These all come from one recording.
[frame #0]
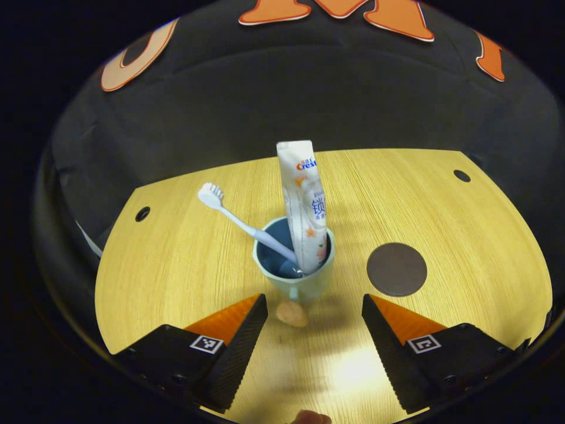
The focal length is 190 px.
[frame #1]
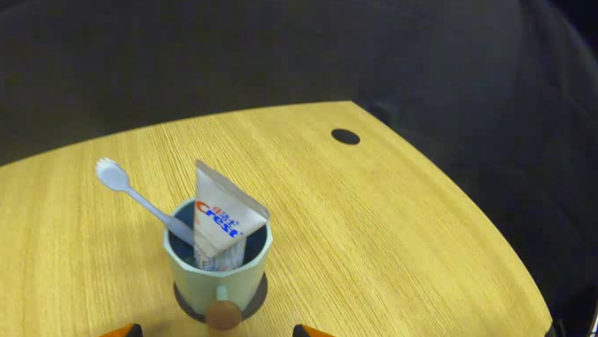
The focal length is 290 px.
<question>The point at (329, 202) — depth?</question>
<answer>41.9cm</answer>
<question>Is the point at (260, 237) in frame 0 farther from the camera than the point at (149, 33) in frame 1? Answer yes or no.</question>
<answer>no</answer>
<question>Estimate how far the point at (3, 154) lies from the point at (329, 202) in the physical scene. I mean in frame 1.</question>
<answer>53.3cm</answer>
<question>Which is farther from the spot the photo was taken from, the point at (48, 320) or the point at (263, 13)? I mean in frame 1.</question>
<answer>the point at (263, 13)</answer>
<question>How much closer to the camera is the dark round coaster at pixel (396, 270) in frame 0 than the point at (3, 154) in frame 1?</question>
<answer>4.2cm</answer>
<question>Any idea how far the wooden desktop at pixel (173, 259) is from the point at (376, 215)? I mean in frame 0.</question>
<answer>39.2cm</answer>
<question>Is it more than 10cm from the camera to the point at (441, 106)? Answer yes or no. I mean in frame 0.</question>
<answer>yes</answer>
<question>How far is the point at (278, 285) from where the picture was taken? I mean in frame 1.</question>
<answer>28.7cm</answer>
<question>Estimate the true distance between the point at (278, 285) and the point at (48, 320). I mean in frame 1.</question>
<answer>27.1cm</answer>
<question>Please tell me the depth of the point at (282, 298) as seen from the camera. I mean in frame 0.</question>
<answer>23.7cm</answer>
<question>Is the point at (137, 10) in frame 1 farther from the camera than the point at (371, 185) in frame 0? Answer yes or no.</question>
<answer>no</answer>
